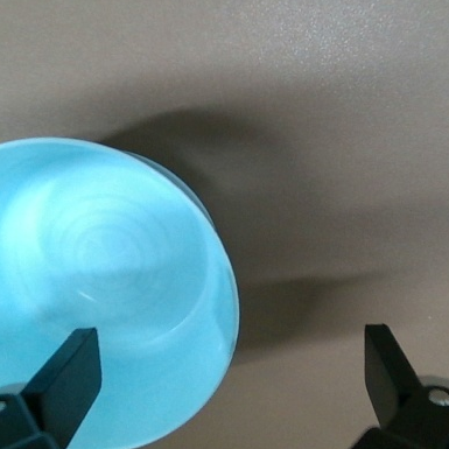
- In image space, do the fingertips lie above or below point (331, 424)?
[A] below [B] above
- [B]
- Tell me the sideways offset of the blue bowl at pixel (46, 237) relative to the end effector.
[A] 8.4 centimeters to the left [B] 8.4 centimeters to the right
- [A]
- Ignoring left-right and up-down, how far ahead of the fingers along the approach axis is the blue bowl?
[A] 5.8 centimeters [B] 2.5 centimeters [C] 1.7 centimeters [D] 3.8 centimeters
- [D]
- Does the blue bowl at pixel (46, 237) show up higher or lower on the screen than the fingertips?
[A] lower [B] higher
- [B]
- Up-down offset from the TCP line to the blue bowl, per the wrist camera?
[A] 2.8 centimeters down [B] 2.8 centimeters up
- [B]
